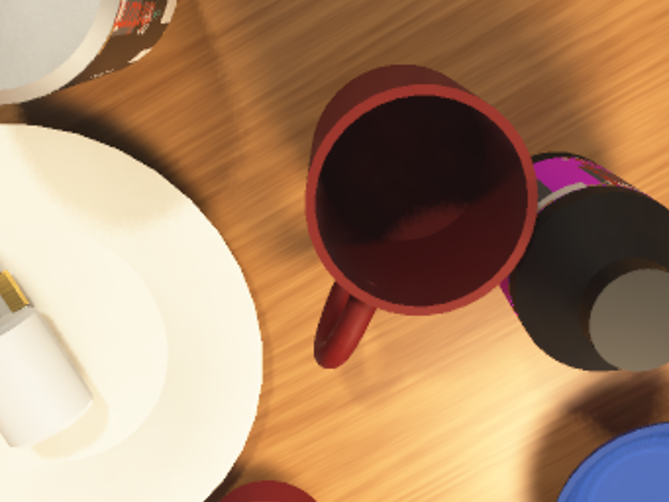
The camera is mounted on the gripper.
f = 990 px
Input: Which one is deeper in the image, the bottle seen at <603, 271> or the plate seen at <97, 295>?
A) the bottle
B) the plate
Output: B) the plate
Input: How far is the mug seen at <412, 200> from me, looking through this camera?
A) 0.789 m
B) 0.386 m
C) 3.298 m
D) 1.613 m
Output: B) 0.386 m
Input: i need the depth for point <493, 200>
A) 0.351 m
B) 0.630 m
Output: A) 0.351 m
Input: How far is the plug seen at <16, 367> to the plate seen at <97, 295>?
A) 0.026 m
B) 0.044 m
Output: B) 0.044 m
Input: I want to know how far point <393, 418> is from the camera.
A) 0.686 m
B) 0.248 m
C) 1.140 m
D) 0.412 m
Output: D) 0.412 m
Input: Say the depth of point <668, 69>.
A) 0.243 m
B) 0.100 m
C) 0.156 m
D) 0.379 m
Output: D) 0.379 m
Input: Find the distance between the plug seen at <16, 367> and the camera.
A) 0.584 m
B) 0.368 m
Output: B) 0.368 m
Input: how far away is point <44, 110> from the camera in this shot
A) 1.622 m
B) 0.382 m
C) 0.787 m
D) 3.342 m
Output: B) 0.382 m
